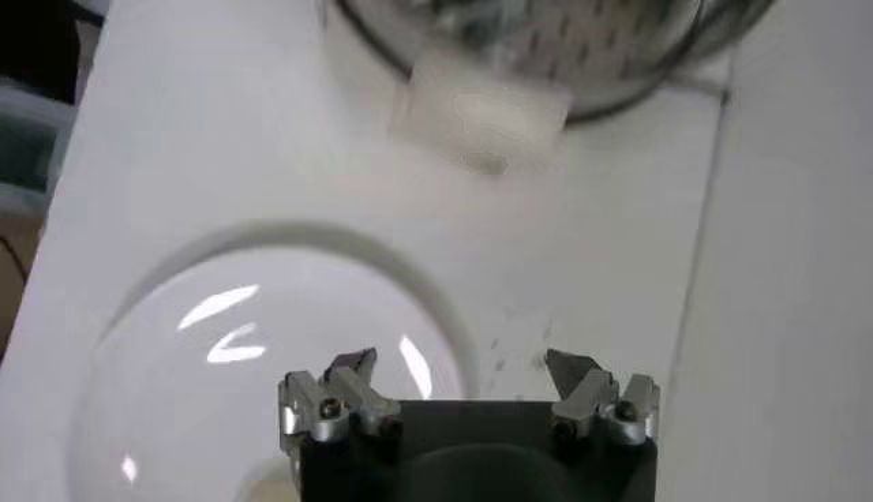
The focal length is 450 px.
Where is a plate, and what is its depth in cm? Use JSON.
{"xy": [255, 315], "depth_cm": 39.2}
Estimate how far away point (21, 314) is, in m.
0.361
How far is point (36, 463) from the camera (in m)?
0.359
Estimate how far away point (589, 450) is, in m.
0.140
